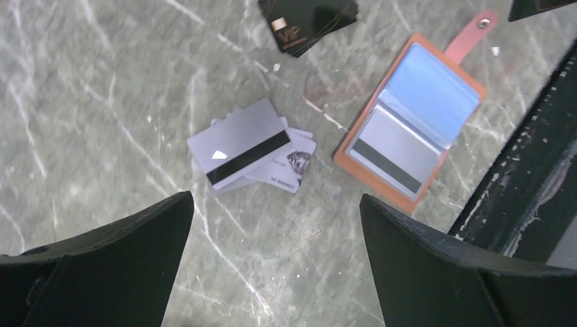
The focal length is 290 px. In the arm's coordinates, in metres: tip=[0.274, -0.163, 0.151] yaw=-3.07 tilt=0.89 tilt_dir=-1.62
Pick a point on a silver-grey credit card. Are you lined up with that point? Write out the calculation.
Silver-grey credit card: at (247, 139)
Spot straight below the gripper: (260, 181)
Gap right in the image ≈ -0.013 m
Gap up in the image ≈ 0.040 m
Image right, in the arm's axes = (cos(yaw), sin(yaw)) = (cos(-3.07), sin(-3.07)) = (-0.997, -0.072)
Image up, in the arm's axes = (-sin(yaw), cos(yaw)) = (0.072, -0.997)
Move = gap right · image right + gap up · image up = -0.013 · (-0.997, -0.072) + 0.040 · (0.072, -0.997) = (0.016, -0.039) m
Target = tip + move = (0.274, -0.163) + (0.016, -0.039) = (0.290, -0.202) m
Length of the move = √(0.016² + (-0.039)²) = 0.042 m
Lined up (within 0.02 m)? 0.042 ≥ 0.02, so no
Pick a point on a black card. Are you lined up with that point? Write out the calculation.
Black card: at (303, 20)
Spot straight below the gripper: (260, 181)
Gap right in the image ≈ 0.039 m
Gap up in the image ≈ 0.156 m
Image right, in the arm's axes = (cos(yaw), sin(yaw)) = (cos(-3.07), sin(-3.07)) = (-0.997, -0.072)
Image up, in the arm's axes = (-sin(yaw), cos(yaw)) = (0.072, -0.997)
Move = gap right · image right + gap up · image up = 0.039 · (-0.997, -0.072) + 0.156 · (0.072, -0.997) = (-0.028, -0.158) m
Target = tip + move = (0.274, -0.163) + (-0.028, -0.158) = (0.246, -0.321) m
Length of the move = √((-0.028)² + (-0.158)²) = 0.160 m
Lined up (within 0.02 m)? 0.160 ≥ 0.02, so no
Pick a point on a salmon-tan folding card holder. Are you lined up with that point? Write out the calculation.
Salmon-tan folding card holder: at (427, 97)
Spot straight below the gripper: (260, 181)
Gap right in the image ≈ 0.172 m
Gap up in the image ≈ 0.089 m
Image right, in the arm's axes = (cos(yaw), sin(yaw)) = (cos(-3.07), sin(-3.07)) = (-0.997, -0.072)
Image up, in the arm's axes = (-sin(yaw), cos(yaw)) = (0.072, -0.997)
Move = gap right · image right + gap up · image up = 0.172 · (-0.997, -0.072) + 0.089 · (0.072, -0.997) = (-0.165, -0.101) m
Target = tip + move = (0.274, -0.163) + (-0.165, -0.101) = (0.109, -0.264) m
Length of the move = √((-0.165)² + (-0.101)²) = 0.193 m
Lined up (within 0.02 m)? 0.193 ≥ 0.02, so no
